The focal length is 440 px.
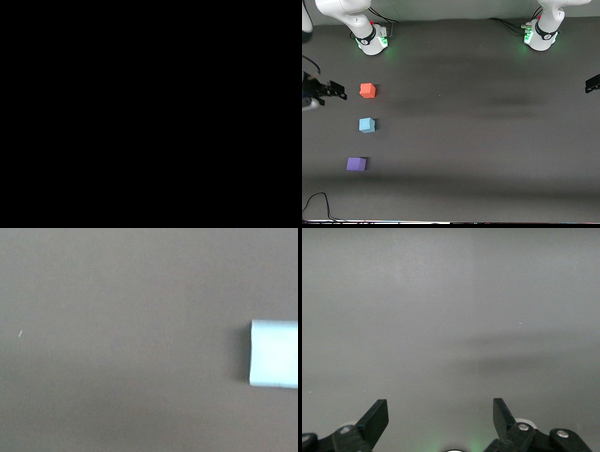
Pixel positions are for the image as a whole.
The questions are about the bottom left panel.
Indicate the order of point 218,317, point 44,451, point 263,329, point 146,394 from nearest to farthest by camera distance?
point 263,329 → point 218,317 → point 146,394 → point 44,451

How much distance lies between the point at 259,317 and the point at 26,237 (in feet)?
1.018

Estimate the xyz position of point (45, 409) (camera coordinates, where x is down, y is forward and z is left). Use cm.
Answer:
(9.5, 60.3, 13.8)

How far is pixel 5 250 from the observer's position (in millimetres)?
580

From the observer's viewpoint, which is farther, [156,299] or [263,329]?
[156,299]

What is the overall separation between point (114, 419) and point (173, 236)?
247mm

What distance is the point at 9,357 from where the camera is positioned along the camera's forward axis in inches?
23.74

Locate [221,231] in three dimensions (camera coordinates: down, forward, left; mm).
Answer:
(-128, 509, -86)

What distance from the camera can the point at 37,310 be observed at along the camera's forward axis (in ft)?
1.910

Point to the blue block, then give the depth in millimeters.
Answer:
(278, 354), 479 millimeters

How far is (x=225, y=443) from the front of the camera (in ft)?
1.797

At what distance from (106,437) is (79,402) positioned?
6.1 centimetres

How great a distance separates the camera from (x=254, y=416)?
0.533 metres

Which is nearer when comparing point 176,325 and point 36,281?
point 176,325

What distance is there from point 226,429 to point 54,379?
9.32 inches

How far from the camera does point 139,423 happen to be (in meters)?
0.572

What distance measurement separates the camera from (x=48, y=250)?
56.5 cm

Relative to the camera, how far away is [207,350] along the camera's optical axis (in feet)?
1.755
